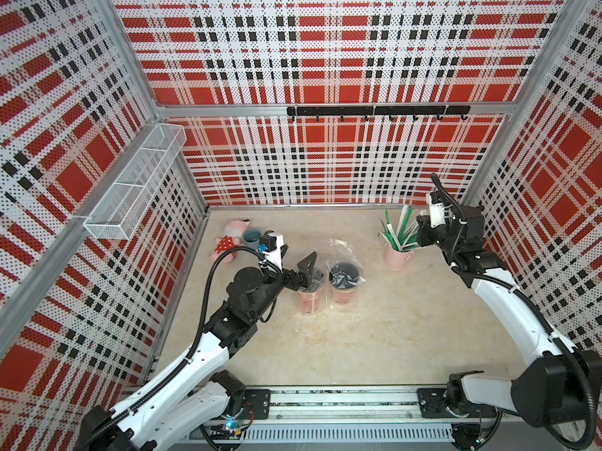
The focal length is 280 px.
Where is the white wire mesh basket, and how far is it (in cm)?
(134, 182), 77.5 cm
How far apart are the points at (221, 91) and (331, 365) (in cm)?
91.7
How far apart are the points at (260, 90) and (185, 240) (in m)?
0.66
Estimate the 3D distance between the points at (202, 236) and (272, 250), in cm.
67.7
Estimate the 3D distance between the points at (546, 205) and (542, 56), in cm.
42.7
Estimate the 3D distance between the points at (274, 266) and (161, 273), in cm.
59.7
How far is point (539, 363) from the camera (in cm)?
40.2
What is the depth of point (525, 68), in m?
0.83
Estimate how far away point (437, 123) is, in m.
0.98
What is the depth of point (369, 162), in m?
1.12
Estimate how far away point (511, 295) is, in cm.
49.6
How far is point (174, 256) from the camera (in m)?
1.05
